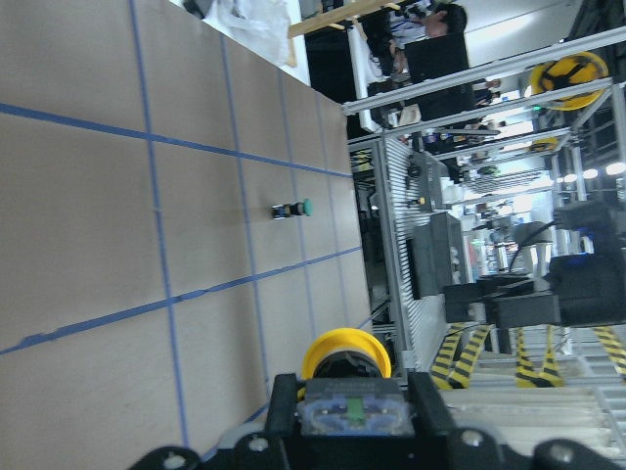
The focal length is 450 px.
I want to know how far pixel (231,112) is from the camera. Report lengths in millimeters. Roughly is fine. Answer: 886 mm.
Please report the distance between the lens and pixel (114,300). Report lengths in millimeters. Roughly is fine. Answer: 563 mm.
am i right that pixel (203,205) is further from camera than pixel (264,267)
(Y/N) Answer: N.
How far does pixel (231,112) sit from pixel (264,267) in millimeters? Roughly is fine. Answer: 314 mm.
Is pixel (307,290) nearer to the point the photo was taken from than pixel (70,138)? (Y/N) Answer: N.
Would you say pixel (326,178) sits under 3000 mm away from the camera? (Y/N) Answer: Y.
